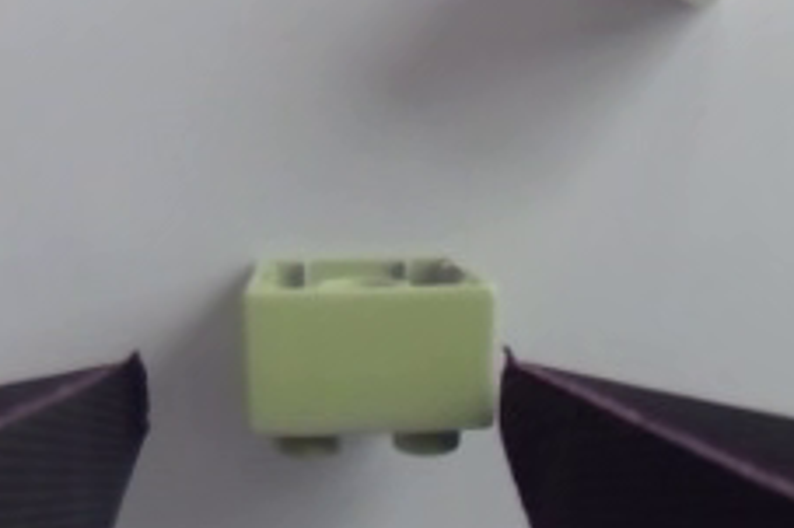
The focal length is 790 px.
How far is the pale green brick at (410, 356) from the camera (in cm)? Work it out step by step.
True size ≈ 3.2 cm
Edge pixels: (243, 356), (501, 356)
Size in pixels = 501 - 243 = 258 px
Distance = focal length · true size / size in pixels = 790 · 3.2 / 258 = 9.8 cm
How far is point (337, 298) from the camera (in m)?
0.096
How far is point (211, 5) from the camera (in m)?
0.126
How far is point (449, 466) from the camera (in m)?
0.128
